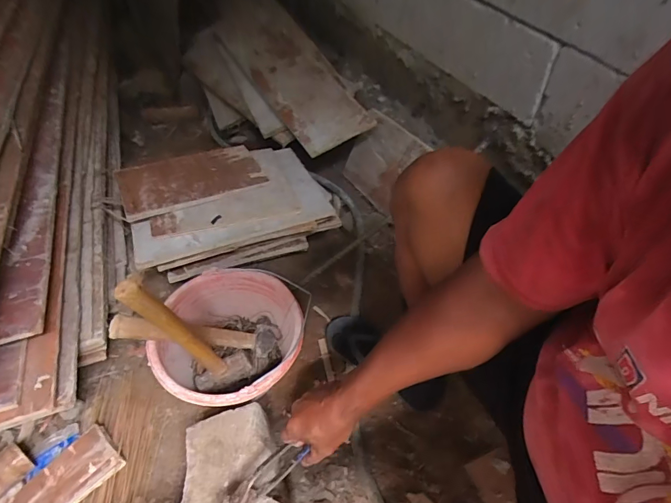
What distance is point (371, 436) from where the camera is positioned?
0.728m

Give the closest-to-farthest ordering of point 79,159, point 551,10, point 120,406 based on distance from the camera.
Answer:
1. point 551,10
2. point 120,406
3. point 79,159

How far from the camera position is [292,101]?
46.33 inches

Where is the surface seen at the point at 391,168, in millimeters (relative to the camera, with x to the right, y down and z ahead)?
(158, -236, 1106)

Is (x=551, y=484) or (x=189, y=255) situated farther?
(x=189, y=255)

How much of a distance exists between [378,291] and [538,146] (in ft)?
1.622

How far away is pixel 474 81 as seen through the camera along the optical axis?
86.4cm

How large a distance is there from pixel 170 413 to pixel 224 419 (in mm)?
198

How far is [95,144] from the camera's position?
116.5cm

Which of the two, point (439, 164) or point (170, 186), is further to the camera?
point (170, 186)

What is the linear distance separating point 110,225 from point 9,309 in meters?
0.377

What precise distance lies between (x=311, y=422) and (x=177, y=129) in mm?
1404

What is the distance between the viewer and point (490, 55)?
807mm

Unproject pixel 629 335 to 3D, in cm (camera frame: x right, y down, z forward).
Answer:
(18.1, 5.2, 24.1)

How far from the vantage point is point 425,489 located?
2.198ft

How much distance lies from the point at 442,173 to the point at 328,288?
0.567m

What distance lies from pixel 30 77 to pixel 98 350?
0.788m

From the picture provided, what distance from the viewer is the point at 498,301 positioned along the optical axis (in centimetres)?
38.5

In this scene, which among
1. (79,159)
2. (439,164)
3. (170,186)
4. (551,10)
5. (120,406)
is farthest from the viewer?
(79,159)

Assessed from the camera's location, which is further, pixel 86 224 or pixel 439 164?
pixel 86 224

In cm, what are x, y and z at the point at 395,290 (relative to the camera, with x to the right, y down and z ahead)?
(15.8, 10.4, 103.1)

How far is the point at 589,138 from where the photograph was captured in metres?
0.275

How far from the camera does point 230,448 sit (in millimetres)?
596
